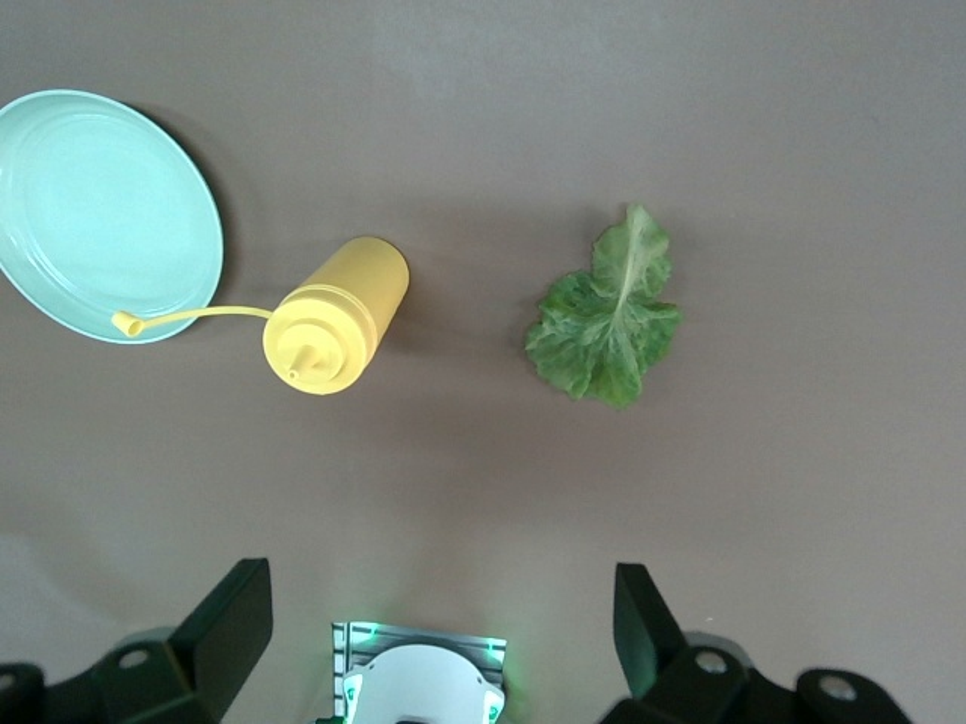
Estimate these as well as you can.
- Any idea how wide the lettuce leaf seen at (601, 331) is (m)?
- 0.105 meters
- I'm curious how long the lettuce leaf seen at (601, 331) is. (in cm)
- Somewhere around 15.4 centimeters.
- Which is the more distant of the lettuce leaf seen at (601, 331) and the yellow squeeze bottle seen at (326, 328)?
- the lettuce leaf
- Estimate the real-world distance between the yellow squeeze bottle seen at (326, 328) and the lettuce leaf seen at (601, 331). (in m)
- Just about 0.240 meters.
